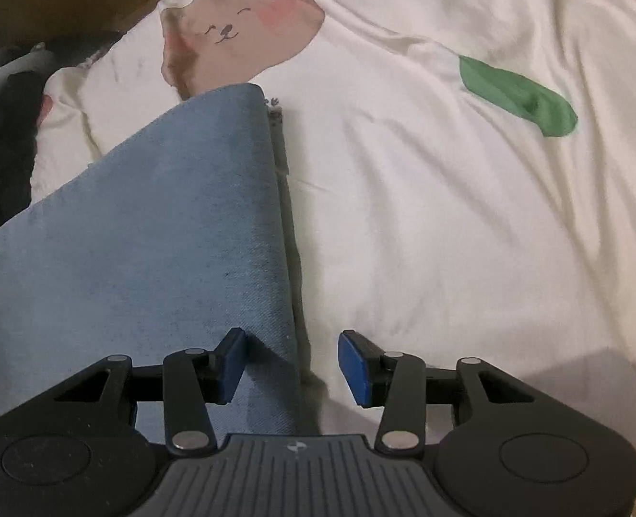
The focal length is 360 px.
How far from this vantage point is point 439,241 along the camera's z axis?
0.482 ft

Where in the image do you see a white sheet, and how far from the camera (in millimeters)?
(422, 215), 153 millimeters

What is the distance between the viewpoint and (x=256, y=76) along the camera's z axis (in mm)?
227

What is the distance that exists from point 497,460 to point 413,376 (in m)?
0.036

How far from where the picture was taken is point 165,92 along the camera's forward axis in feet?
0.909

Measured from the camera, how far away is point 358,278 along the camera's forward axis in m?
0.161

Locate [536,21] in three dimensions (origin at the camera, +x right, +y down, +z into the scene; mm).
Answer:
(125, -133, 140)

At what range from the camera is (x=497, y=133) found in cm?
13.8

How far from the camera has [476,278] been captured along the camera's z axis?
13.6cm

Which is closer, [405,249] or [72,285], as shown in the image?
[405,249]

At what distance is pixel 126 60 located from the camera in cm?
34.3

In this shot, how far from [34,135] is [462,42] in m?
0.527

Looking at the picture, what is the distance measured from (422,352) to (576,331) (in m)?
0.065

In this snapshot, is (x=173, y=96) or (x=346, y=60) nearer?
(x=346, y=60)

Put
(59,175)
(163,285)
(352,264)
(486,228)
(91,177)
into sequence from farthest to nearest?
(59,175) > (91,177) > (163,285) > (352,264) > (486,228)

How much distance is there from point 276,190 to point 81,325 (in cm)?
18.3

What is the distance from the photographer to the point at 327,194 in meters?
0.180

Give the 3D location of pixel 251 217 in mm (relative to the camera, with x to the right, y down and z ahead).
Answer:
(-33, -21, 174)
